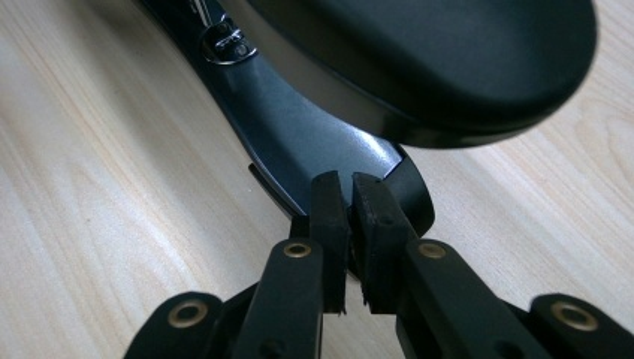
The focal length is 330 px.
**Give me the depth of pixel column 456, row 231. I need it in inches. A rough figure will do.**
5 in.

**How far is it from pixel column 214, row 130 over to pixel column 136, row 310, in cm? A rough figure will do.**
7 cm.

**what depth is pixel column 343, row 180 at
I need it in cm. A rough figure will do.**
12 cm.

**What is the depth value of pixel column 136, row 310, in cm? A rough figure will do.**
12 cm.

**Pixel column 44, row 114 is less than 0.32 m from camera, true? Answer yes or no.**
Yes.

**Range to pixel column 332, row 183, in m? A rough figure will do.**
0.09 m.

